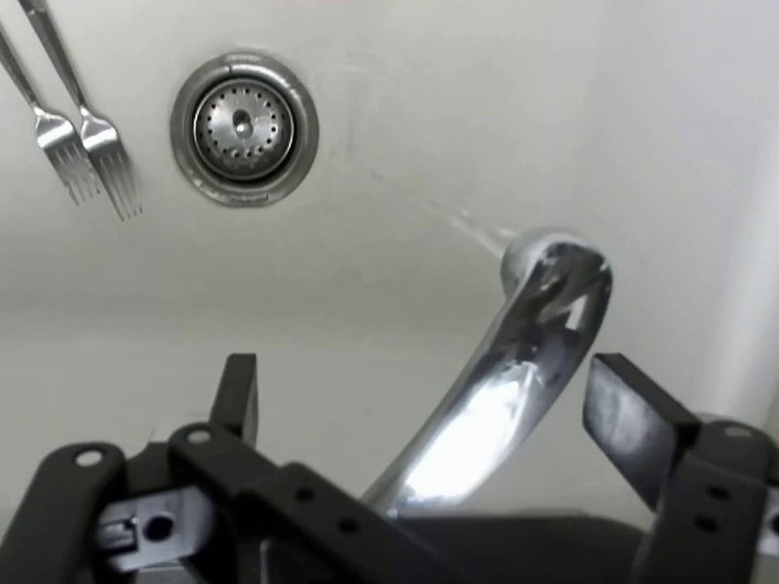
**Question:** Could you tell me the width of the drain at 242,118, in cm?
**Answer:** 11.3 cm

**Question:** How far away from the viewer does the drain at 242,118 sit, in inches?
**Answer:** 18.6 in

